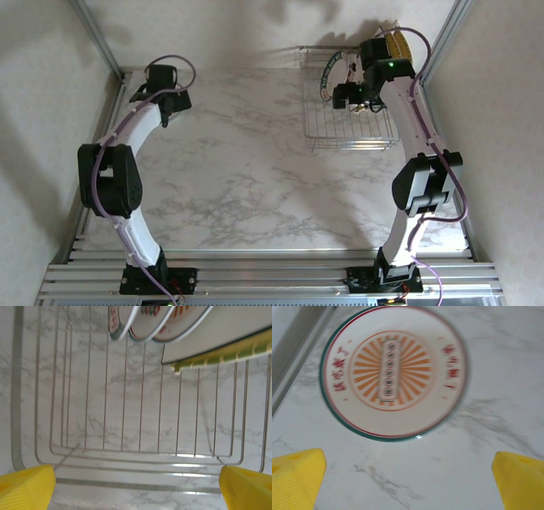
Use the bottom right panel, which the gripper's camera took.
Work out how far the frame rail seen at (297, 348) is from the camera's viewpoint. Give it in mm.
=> 284
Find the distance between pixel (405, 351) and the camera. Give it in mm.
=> 247
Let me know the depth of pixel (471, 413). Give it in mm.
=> 230
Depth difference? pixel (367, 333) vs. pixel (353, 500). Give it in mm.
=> 42
